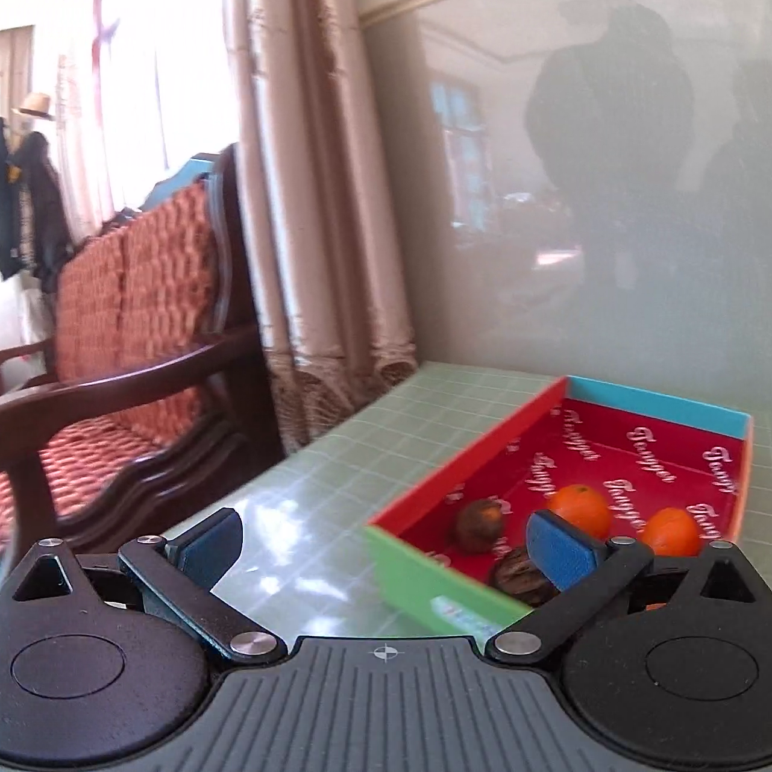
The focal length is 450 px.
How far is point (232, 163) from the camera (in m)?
0.639
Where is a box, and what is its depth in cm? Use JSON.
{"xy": [649, 449], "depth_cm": 33.2}
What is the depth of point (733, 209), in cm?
34.9
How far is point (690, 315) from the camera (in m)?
0.430
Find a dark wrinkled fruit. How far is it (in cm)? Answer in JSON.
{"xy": [478, 525], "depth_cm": 26.1}
